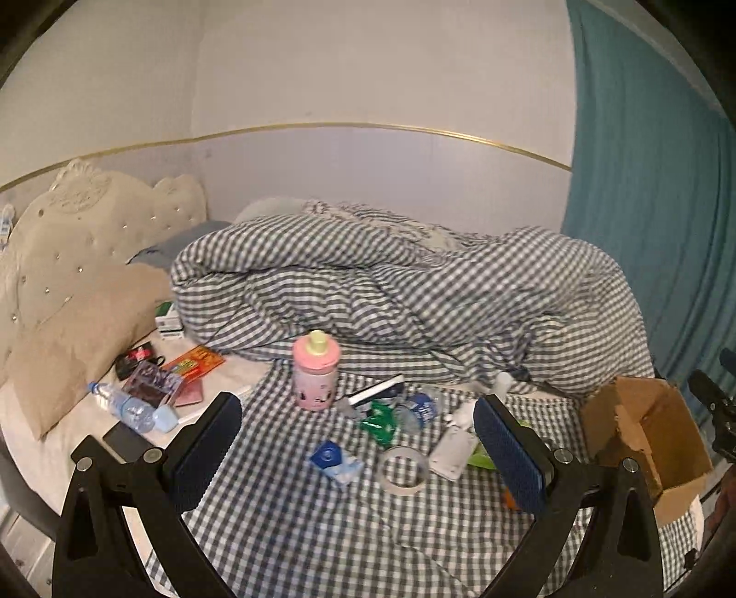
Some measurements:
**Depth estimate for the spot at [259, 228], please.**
55.0 centimetres

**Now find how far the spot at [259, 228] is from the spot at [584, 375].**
78.3 centimetres

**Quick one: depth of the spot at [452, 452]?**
42.4 centimetres

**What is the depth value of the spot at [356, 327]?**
55.2 centimetres

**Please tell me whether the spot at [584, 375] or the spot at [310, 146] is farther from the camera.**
the spot at [310, 146]

